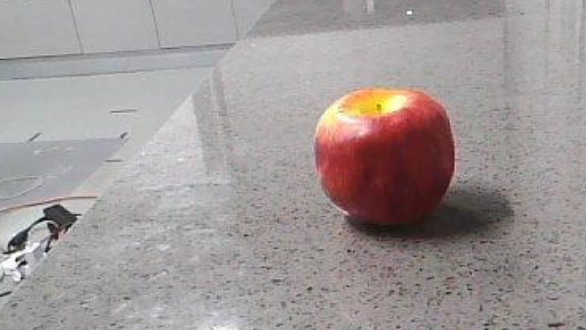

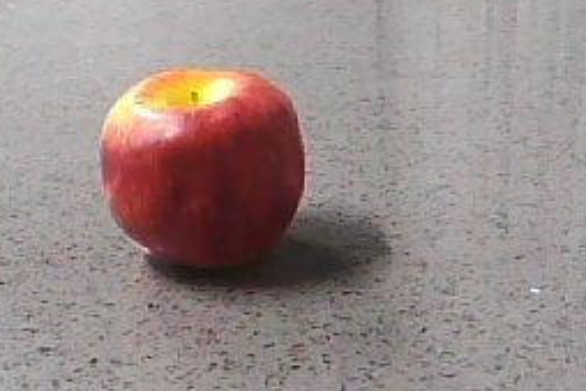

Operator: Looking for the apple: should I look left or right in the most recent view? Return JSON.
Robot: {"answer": "left"}
